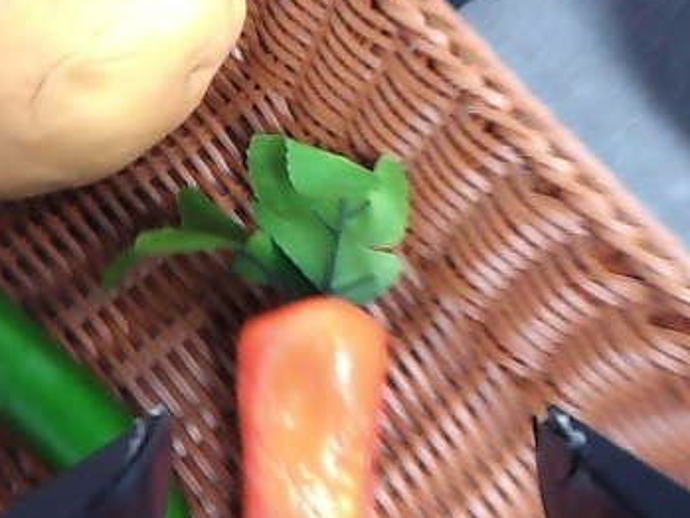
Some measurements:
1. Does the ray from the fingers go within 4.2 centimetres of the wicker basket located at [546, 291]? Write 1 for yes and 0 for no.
0
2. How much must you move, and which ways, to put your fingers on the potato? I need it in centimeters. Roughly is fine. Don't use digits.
Six centimetres to the left; five centimetres up; ten centimetres forward.
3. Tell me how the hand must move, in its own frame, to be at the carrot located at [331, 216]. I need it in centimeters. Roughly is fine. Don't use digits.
One centimetre to the left; zero centimetres up; ten centimetres forward.
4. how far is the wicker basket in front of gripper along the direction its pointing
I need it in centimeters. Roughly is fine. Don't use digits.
Ten centimetres.
